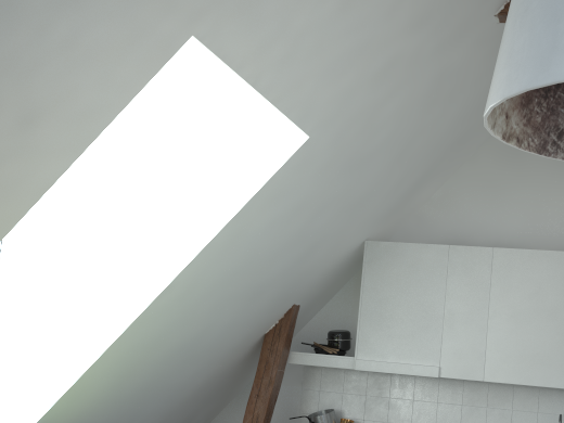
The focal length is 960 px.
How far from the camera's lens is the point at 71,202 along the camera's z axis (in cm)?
522

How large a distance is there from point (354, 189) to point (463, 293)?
3.98 feet

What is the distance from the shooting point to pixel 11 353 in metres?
5.17

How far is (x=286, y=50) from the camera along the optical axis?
4.06m

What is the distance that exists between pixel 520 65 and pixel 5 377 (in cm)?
410

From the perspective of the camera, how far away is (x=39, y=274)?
5.20 m

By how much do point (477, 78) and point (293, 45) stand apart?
87.6 inches

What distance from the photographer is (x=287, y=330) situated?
21.8 ft

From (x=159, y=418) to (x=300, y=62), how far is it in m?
3.12

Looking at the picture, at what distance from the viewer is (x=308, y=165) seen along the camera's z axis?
509 centimetres

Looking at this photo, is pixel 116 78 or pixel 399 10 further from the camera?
pixel 399 10

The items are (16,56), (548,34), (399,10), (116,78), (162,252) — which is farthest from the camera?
(162,252)

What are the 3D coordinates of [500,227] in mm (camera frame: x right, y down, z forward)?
(1588, 113, 6909)

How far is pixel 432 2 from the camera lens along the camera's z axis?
4706 mm

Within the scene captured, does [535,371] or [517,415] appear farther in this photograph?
[517,415]

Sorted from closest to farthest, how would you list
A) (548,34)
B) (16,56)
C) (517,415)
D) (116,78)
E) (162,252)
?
1. (548,34)
2. (16,56)
3. (116,78)
4. (162,252)
5. (517,415)

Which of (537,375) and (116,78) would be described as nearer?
(116,78)

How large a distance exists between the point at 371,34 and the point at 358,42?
0.27 ft

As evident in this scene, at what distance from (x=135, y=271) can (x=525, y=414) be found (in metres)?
3.13

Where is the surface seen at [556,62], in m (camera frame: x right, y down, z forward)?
(0.46, -0.25, 1.60)

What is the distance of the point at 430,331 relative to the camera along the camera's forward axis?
6476mm

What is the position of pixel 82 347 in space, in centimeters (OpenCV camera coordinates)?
(-103, 71, 504)

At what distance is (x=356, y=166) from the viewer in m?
5.59
